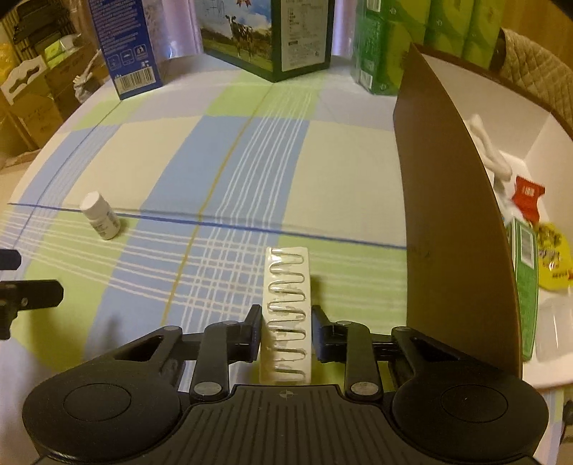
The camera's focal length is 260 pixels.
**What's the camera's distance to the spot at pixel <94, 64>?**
27.2 inches.

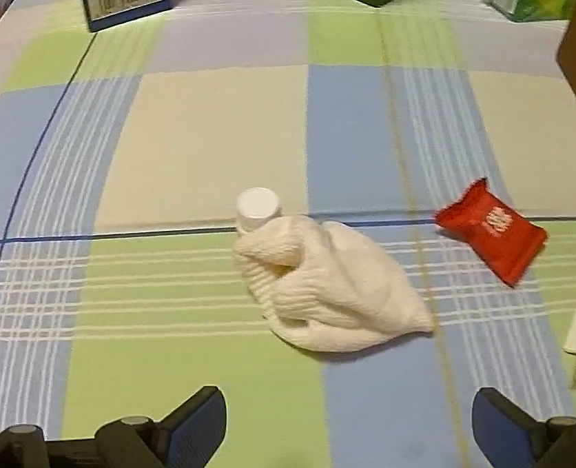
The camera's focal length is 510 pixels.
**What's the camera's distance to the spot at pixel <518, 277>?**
12.1 inches.

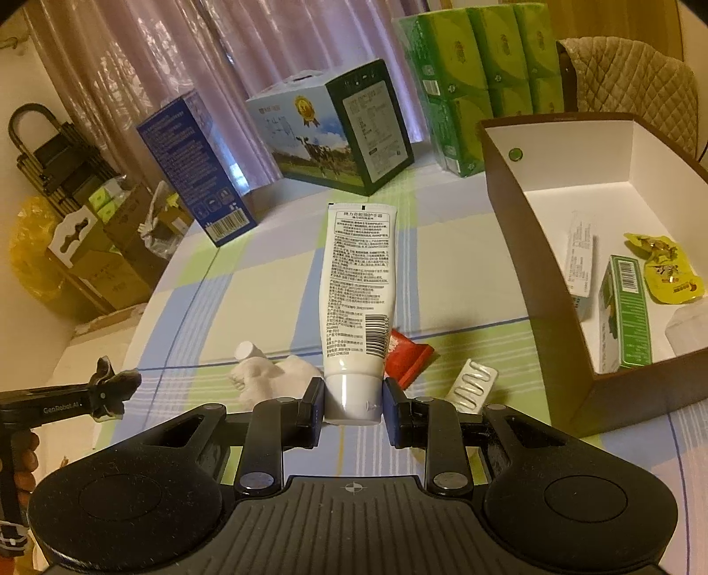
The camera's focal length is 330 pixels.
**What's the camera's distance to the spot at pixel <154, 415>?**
14.8 inches.

